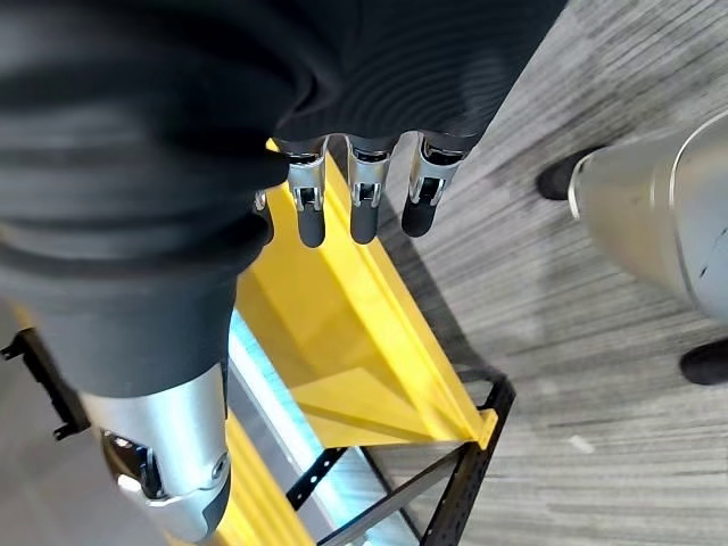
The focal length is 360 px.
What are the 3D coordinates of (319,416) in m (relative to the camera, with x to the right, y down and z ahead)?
(-0.063, 0.295, 0.843)

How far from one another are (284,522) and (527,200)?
21.61 inches

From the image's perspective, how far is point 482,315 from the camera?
689mm

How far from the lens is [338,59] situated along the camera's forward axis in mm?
61

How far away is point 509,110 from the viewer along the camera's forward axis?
1.774ft

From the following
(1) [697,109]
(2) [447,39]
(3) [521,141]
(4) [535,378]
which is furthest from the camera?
(4) [535,378]

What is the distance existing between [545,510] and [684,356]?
482 mm

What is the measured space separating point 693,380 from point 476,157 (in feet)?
1.505

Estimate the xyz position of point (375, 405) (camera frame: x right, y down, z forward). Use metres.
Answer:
(0.058, 0.222, 0.696)

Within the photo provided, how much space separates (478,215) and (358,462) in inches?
32.59

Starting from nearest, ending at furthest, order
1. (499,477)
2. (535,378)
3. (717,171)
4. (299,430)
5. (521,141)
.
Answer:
(717,171)
(521,141)
(535,378)
(499,477)
(299,430)

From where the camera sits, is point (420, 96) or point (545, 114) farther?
point (545, 114)

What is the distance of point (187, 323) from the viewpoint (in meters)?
0.062

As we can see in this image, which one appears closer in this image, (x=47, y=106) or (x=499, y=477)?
(x=47, y=106)

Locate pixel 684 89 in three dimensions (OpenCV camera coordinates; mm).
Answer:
(411, -245, 431)

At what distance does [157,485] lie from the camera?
0.077 meters

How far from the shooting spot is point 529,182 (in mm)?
561

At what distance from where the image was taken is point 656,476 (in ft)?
2.065

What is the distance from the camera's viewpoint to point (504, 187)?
582 millimetres

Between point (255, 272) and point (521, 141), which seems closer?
point (521, 141)

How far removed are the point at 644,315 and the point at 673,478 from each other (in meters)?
0.316

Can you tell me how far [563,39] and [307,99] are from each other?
1.919 ft

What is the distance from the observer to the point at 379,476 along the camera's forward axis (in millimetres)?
1088
